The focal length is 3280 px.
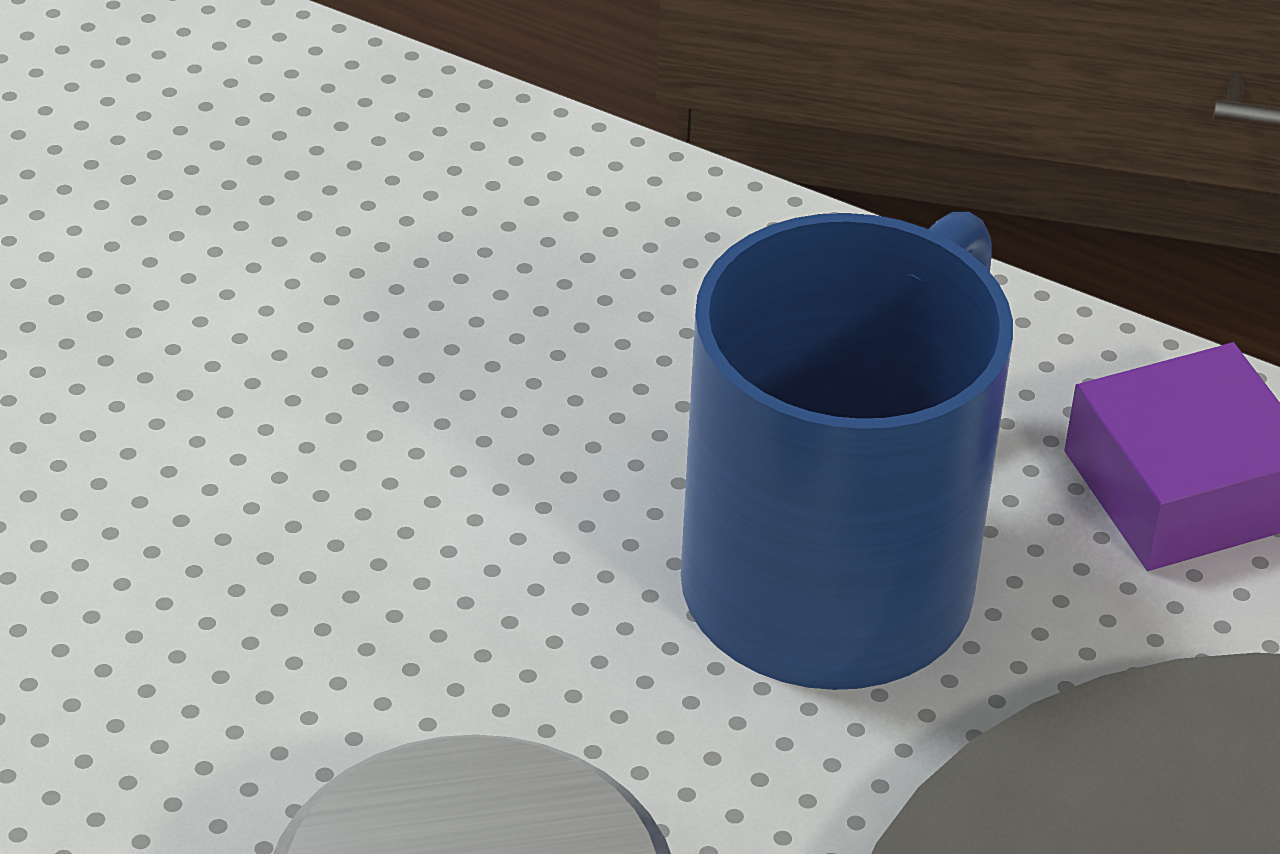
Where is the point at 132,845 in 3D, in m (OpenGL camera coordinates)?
(-0.111, -0.091, -0.714)

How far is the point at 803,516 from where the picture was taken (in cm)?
71.4

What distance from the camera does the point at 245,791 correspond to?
72.6 centimetres

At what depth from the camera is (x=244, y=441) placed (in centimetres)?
80.4

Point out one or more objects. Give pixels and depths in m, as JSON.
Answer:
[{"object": "block", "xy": [1181, 454], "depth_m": 0.777}]

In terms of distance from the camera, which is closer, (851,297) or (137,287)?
(851,297)

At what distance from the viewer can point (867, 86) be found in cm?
183.8

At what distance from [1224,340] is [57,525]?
1316 mm

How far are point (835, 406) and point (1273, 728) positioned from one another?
0.129m

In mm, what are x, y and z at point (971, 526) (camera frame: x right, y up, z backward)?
(75, -22, -737)

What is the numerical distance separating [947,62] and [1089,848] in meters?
1.145

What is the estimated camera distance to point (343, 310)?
83.9cm

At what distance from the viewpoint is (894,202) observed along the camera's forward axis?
2082mm

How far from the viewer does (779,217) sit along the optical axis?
2.854 ft

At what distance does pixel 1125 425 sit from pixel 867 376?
0.064 m

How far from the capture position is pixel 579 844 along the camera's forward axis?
67.4 cm

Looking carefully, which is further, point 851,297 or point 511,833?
point 851,297

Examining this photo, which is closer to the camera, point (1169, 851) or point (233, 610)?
point (1169, 851)
